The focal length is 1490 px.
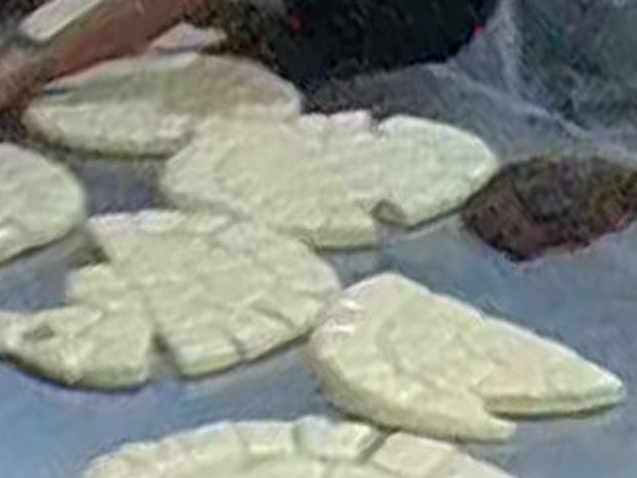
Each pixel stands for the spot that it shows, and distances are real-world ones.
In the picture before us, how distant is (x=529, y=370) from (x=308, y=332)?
8.02 inches

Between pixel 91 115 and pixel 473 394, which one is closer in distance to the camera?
pixel 473 394

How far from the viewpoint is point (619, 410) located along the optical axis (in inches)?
43.04

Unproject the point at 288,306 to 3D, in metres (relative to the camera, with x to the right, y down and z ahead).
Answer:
(-0.025, 0.057, 1.272)

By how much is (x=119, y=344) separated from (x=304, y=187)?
33.9 centimetres

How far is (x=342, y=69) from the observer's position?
234.9 centimetres

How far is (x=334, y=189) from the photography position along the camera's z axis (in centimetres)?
147.6

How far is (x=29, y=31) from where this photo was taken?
6.165ft

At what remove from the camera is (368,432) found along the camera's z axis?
1.040 m

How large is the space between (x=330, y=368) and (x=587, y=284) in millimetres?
347

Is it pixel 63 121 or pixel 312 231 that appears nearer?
pixel 312 231

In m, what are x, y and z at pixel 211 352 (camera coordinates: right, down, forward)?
(-0.087, 0.093, 1.222)

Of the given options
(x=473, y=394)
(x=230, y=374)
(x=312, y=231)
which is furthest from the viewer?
(x=312, y=231)

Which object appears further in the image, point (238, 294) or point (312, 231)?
point (312, 231)

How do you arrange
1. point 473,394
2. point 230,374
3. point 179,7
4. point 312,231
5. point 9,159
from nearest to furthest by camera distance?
point 473,394 < point 230,374 < point 312,231 < point 9,159 < point 179,7

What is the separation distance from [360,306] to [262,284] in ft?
0.297

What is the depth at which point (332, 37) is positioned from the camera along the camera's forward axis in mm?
2365

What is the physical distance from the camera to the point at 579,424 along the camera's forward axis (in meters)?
1.069

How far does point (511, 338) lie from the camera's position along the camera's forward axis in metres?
1.181

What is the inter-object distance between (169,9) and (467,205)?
0.710 metres

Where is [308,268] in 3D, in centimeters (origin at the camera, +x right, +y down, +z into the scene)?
(-0.9, 2.6, 132.4)

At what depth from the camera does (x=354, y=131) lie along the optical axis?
62.24 inches

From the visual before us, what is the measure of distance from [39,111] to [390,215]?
1.469 ft
